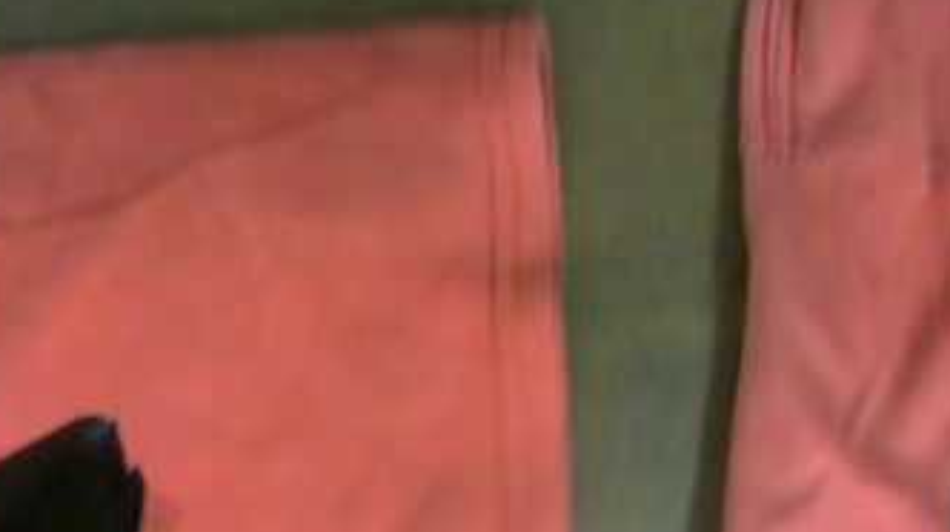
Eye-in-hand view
- distance from fingertips to the red cloth seen at 207,241? Give it in centimetres.
- Close to 14.9 centimetres.
